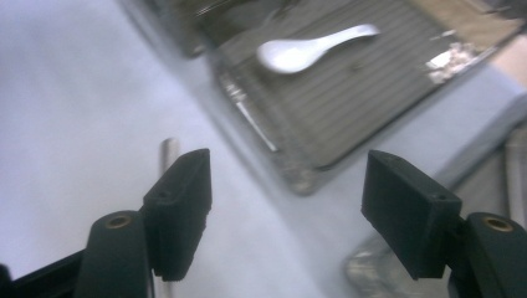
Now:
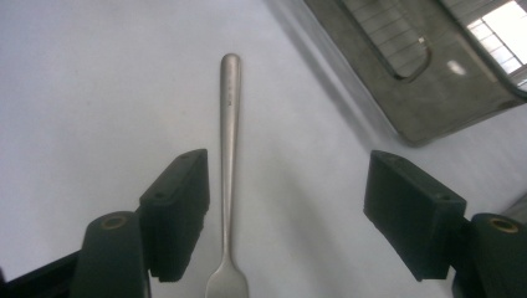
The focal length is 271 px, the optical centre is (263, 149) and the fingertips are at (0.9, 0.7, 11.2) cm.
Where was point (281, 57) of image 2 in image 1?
[206, 137]
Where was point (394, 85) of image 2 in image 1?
[276, 155]
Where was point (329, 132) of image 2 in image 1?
[242, 190]
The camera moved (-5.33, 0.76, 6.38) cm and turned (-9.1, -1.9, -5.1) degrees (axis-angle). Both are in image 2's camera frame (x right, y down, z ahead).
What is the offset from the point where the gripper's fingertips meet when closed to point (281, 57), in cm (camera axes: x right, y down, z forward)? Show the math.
Same point in image 1: (206, 137)
Lens distortion: small
Corrected for the turn = (206, 137) rotated by (9.1, 1.9, 5.1) degrees = (217, 89)
Disparity in x = 217 − 281 = -64 px
Pixels from centre = 217 − 263 = -46 px
Depth = (focal length × move right − pixels from centre × move ahead) ÷ disparity = (271 × (-5.33) − (-46) × 6.38) ÷ (-64) = (-1444.43 − (-293.48)) ÷ (-64) = -1150.95 ÷ (-64) = 18.0 cm
Right of the camera = (x − centre x) × depth ÷ focal length = (281 − 263) × 18.0 ÷ 271 = 1.2 cm
Down from the camera = (y − centre y) × depth ÷ focal length = (57 − 149) × 18.0 ÷ 271 = -6.1 cm
Offset = (right, down, depth) − fingertips = (1.2, -6.1, 18.0) − (0.9, 0.7, 11.2) = (0.3, -6.8, 6.8) cm
Between the fingers? no
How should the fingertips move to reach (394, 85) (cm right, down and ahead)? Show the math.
Same point in image 1: (276, 155)
Lens distortion: small
Corrected for the turn = (276, 155) rotated by (9.1, 1.9, 5.1) degrees = (287, 113)
Disparity in x = 287 − 394 = -107 px
Pixels from centre = 287 − 263 = 24 px
Depth = (focal length × move right − pixels from centre × move ahead) ÷ disparity = (271 × (-5.33) − 24 × 6.38) ÷ (-107) = (-1444.43 − 153.12) ÷ (-107) = -1597.55 ÷ (-107) = 14.9 cm
Right of the camera = (x − centre x) × depth ÷ focal length = (394 − 263) × 14.9 ÷ 271 = 7.2 cm
Down from the camera = (y − centre y) × depth ÷ focal length = (85 − 149) × 14.9 ÷ 271 = -3.5 cm
Offset = (right, down, depth) − fingertips = (7.2, -3.5, 14.9) − (0.9, 0.7, 11.2) = (6.3, -4.2, 3.7) cm
Between the fingers? no
